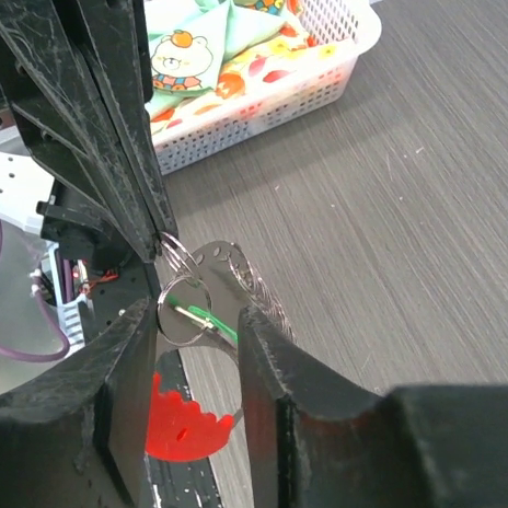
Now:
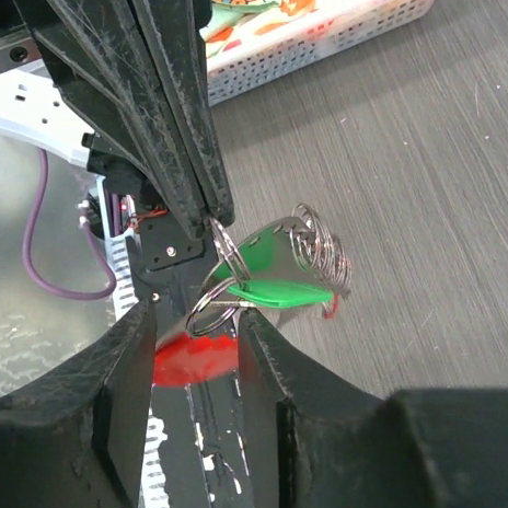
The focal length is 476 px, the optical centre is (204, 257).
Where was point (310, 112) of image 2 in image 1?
[247, 181]
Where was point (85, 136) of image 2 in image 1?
[39, 204]
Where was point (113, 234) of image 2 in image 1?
[65, 301]
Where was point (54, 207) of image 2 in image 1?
[5, 279]
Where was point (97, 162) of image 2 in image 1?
[51, 229]
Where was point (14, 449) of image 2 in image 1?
on the gripper
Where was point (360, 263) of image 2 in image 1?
[301, 314]
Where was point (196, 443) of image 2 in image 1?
[154, 506]
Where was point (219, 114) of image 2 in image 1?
[165, 185]
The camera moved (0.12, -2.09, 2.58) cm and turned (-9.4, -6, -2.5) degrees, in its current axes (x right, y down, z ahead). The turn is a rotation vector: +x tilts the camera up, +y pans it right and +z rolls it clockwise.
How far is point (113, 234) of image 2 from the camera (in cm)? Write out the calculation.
In image 1: (65, 301)
Lens distortion: small
With the camera's turn undone = (65, 301) rotated by (9.4, 6, 2.5) degrees = (118, 218)
Parallax in y = 218 − 234 = -16 px
Pixels from centre = 218 − 257 = -39 px
Depth = (focal length × move down − pixels from centre × move ahead) ÷ parallax = (476 × (-2.09) − (-39) × 2.58) ÷ (-16) = (-994.84 − (-100.62)) ÷ (-16) = -894.22 ÷ (-16) = 55.9 cm
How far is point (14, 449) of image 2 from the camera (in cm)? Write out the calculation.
In image 1: it moves with the camera, so can't triangulate
Estimated depth ≈ 4.7 cm
